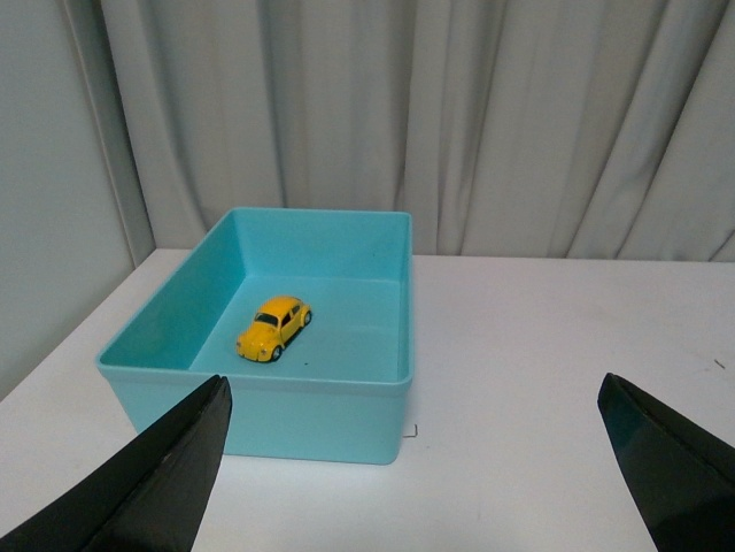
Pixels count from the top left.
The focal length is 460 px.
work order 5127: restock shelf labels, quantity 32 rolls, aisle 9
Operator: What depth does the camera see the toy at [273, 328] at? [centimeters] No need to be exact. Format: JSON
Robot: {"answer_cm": 48}
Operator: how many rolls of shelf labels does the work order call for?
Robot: it calls for 32 rolls.
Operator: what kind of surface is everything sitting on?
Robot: a plain white tabletop
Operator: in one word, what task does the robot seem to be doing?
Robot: sorting
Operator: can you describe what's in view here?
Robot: a small yellow toy car sits inside an open turquoise bin on a white table. pale grey curtains hang behind it, and two dark gripper fingers poke in from the lower left and right. the right side of the table is mostly empty.
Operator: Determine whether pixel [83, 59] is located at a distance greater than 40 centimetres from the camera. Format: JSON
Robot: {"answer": true}
